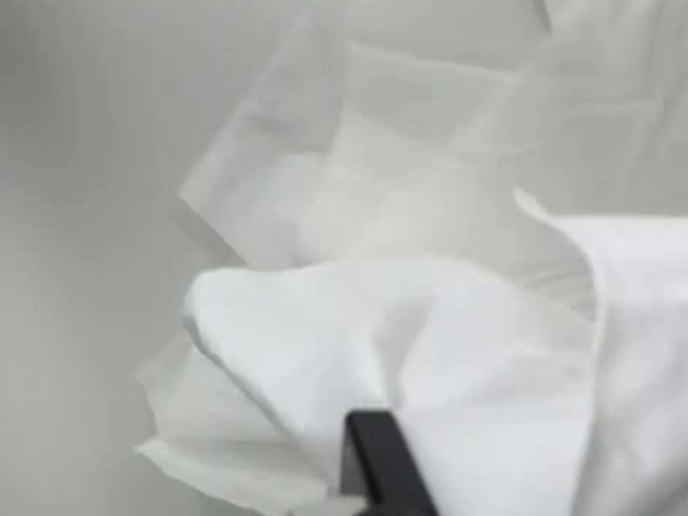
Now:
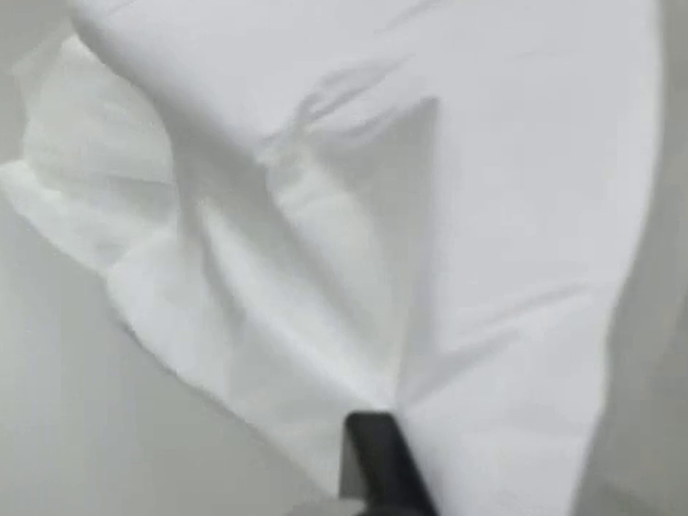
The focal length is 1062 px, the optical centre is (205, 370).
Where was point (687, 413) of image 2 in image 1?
out of view
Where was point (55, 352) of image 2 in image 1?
out of view
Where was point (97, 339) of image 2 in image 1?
out of view
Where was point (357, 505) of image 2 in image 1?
on the gripper
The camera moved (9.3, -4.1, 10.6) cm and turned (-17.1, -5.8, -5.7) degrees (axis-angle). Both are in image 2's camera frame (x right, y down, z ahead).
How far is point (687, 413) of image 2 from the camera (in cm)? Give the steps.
Match in image 1: out of view, so can't triangulate
Estimated depth ≈ 26.4 cm
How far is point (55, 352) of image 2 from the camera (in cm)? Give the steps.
Match in image 1: out of view, so can't triangulate
Estimated depth ≈ 42.1 cm
